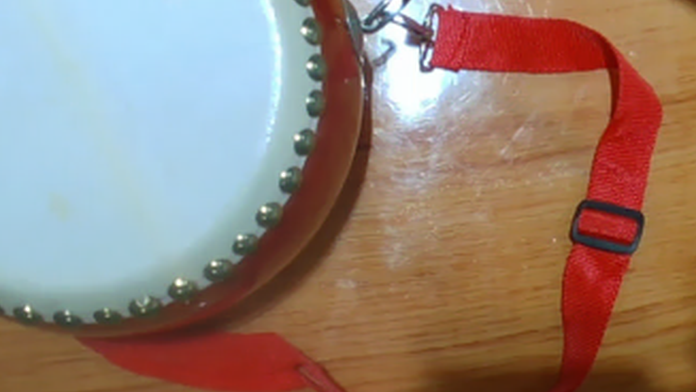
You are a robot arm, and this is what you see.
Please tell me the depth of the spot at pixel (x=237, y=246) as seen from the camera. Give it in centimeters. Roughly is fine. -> 32 centimeters.
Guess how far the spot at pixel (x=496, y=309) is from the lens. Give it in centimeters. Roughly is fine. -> 42 centimeters.
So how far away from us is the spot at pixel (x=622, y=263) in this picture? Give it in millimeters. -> 412 millimeters.
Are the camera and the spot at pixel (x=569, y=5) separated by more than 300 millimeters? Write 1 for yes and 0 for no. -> 1
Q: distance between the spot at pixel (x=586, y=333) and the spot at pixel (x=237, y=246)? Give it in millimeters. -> 178 millimeters.
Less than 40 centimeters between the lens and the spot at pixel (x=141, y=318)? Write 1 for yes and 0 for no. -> 1
